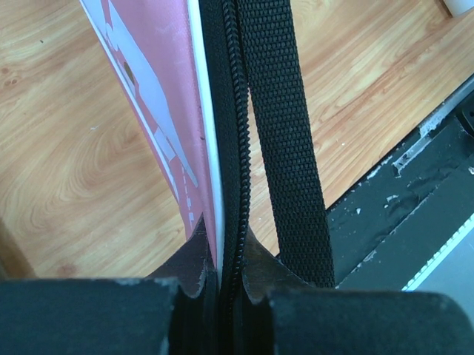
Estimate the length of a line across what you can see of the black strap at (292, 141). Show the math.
True size ≈ 1.6 cm
Endpoints: (262, 147), (311, 138)
Apparent size = √((311 − 262)² + (147 − 138)²) = 50 px
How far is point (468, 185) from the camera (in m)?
0.360
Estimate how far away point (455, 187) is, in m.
0.357
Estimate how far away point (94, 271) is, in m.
0.276
